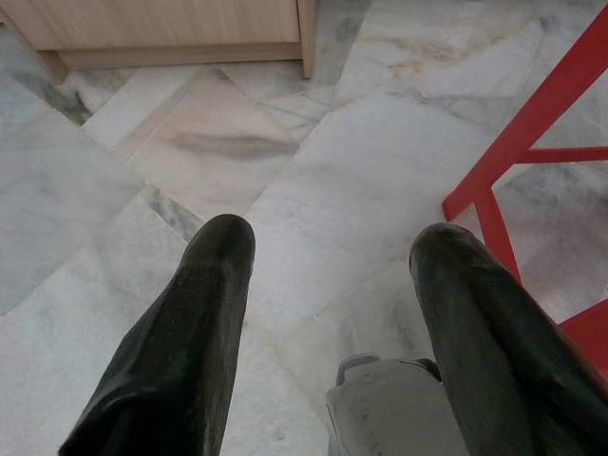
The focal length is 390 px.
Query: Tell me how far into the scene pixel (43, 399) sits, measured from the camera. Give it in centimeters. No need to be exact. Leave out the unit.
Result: 57
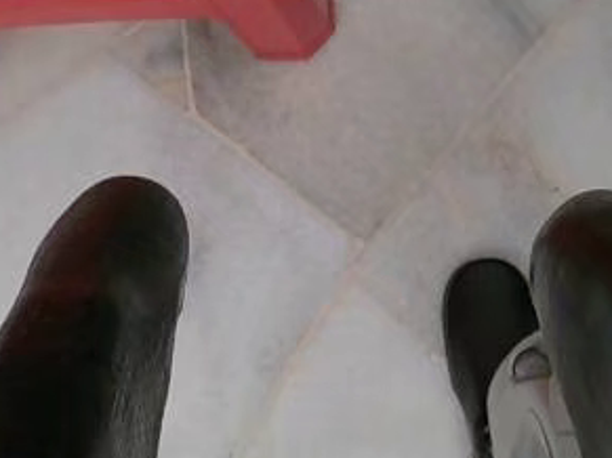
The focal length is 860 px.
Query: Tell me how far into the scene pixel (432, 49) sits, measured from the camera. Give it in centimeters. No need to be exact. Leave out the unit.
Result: 66
